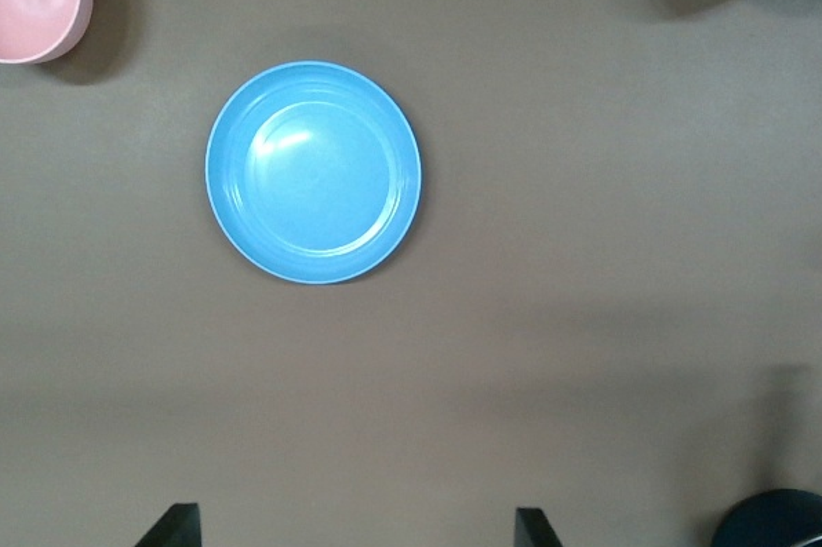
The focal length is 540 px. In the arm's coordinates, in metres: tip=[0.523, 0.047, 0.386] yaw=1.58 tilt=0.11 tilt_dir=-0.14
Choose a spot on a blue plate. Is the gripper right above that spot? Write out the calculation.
Blue plate: at (313, 174)
Where the gripper would land: (389, 301)
Offset right in the image ≈ -0.069 m
Offset up in the image ≈ 0.125 m
Image right, in the arm's axes = (cos(yaw), sin(yaw)) = (cos(1.58), sin(1.58)) = (-0.009, 1.000)
Image up, in the arm's axes = (-sin(yaw), cos(yaw)) = (-1.000, -0.009)
Move = offset right × image right + offset up × image up = -0.069 × (-0.009, 1.000) + 0.125 × (-1.000, -0.009) = (-0.124, -0.070) m
New position = tip + move = (0.523, 0.047) + (-0.124, -0.070) = (0.399, -0.023) m
Length of the move = √((-0.124)² + (-0.070)²) = 0.142 m
Lined up (within 0.02 m)? 0.142 ≥ 0.02, so no
